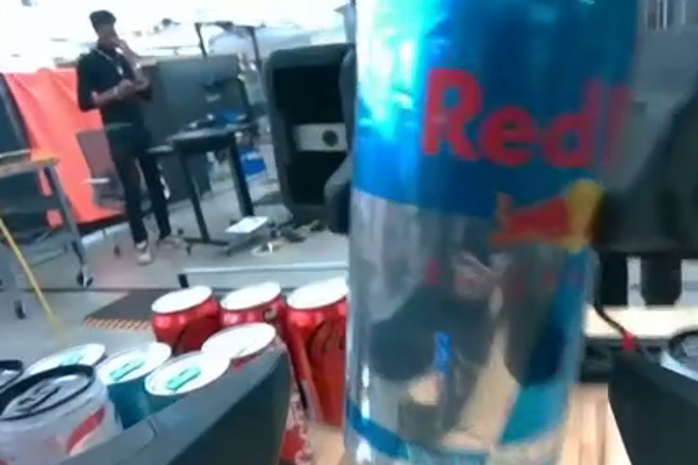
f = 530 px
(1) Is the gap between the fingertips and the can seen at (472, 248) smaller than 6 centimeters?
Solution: Yes
